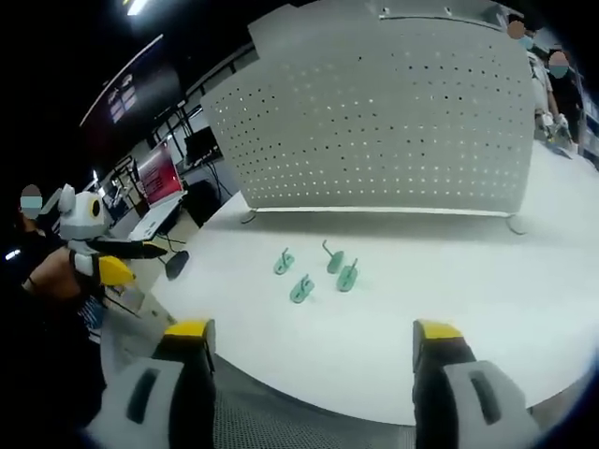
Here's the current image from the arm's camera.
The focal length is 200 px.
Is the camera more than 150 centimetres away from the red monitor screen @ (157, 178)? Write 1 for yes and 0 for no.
0
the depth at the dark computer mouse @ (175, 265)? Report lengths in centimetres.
roughly 46.0 centimetres
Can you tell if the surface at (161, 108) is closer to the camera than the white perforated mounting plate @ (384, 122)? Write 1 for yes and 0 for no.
0
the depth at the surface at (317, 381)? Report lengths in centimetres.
roughly 19.3 centimetres
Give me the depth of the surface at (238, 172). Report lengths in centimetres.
roughly 50.1 centimetres
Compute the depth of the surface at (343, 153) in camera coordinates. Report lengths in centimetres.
roughly 35.6 centimetres
